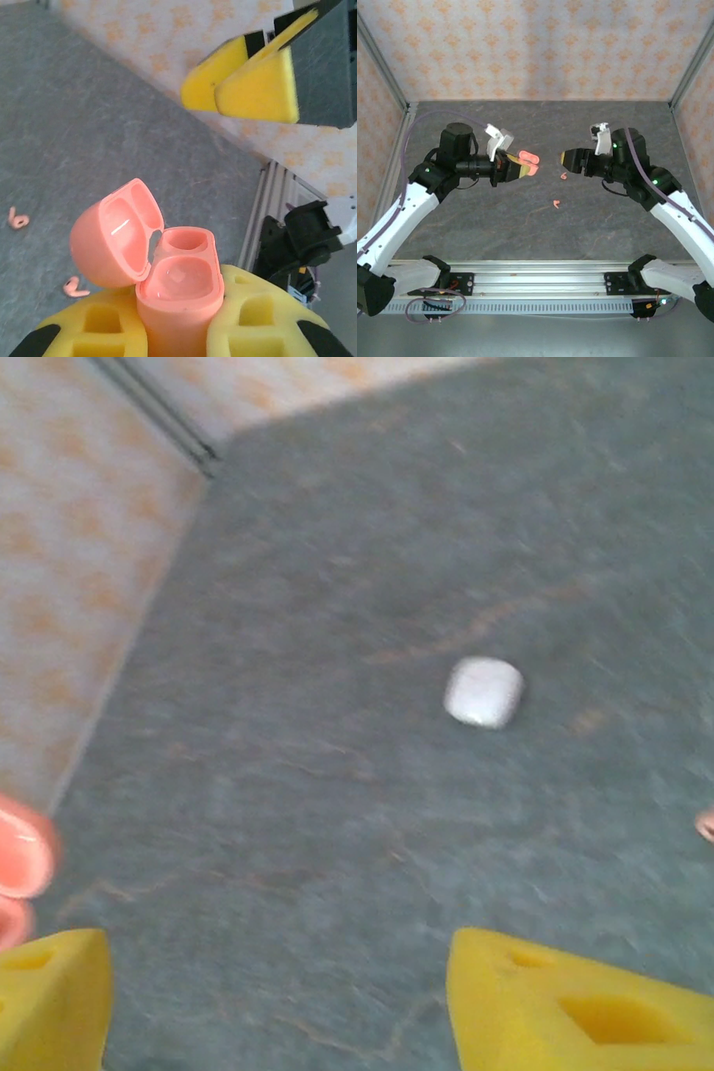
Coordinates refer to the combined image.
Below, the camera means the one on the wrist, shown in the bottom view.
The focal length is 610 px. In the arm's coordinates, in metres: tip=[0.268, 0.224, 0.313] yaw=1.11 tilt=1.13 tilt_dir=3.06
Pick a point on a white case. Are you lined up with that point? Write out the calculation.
White case: at (484, 692)
Spot straight below the gripper: (655, 1052)
Offset right in the image: about -0.037 m
Offset up in the image: about 0.213 m
Image right, in the arm's axes = (cos(yaw), sin(yaw)) = (cos(1.11), sin(1.11)) = (0.445, 0.896)
Image up, in the arm's axes = (-sin(yaw), cos(yaw)) = (-0.896, 0.445)
Move = offset right * image right + offset up * image up = -0.037 * (0.445, 0.896) + 0.213 * (-0.896, 0.445) = (-0.207, 0.062) m
Goal = tip + move = (0.268, 0.224) + (-0.207, 0.062) = (0.061, 0.286) m
Length of the move = sqrt((-0.207)^2 + 0.062^2) = 0.216 m
Lined up (within 0.02 m)? 0.216 >= 0.02, so no
